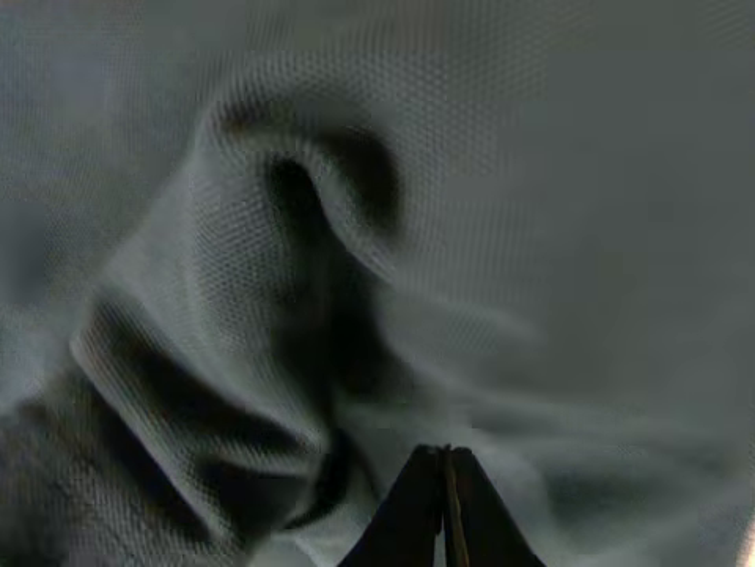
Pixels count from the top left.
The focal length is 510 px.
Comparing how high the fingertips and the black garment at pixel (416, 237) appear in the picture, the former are lower.
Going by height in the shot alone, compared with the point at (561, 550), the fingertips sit higher.
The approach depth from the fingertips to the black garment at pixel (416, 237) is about 1 inch.
